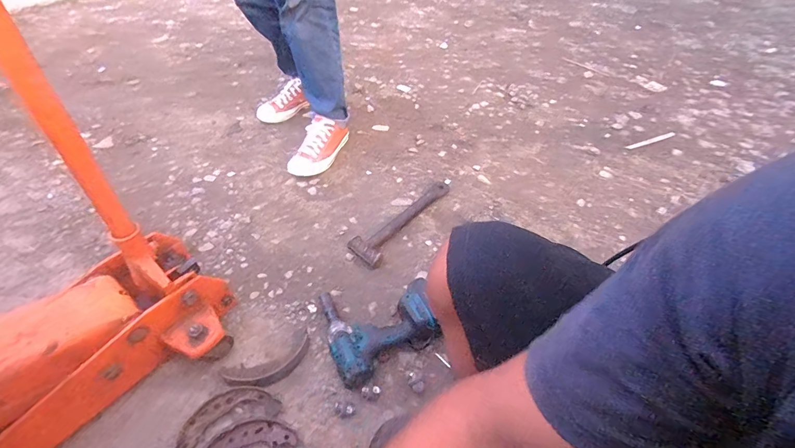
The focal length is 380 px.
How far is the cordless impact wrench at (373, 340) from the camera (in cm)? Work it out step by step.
Opposite edges: (328, 347), (439, 325)
Real size across the line of sight ≈ 23.1 cm
Apparent size = √((439 - 328)² + (347 - 325)²) = 113 px
Depth = focal length · real size / apparent size = 380 · 23.1 / 113 = 77.7 cm
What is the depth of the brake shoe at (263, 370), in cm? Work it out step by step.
Opposite edges: (223, 380), (309, 338)
Real size across the line of sight ≈ 18.3 cm
Apparent size = √((309 - 223)² + (380 - 338)²) = 96 px
Depth = focal length · real size / apparent size = 380 · 18.3 / 96 = 72.4 cm
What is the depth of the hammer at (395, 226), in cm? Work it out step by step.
Opposite edges: (442, 182), (364, 263)
Real size across the line of sight ≈ 29.3 cm
Apparent size = √((442 - 364)² + (263 - 182)²) = 112 px
Depth = focal length · real size / apparent size = 380 · 29.3 / 112 = 99.4 cm
